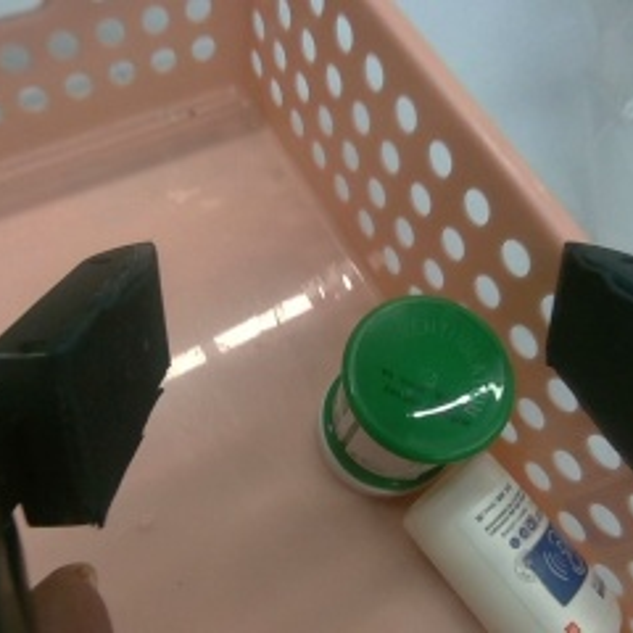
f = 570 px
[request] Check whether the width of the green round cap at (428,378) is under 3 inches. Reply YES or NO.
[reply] YES
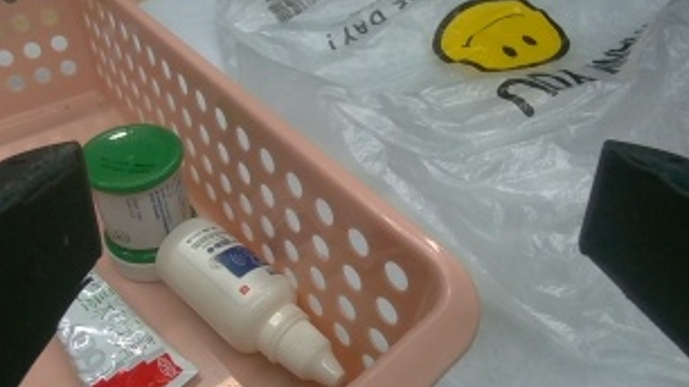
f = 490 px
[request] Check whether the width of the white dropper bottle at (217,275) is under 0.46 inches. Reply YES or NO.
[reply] NO
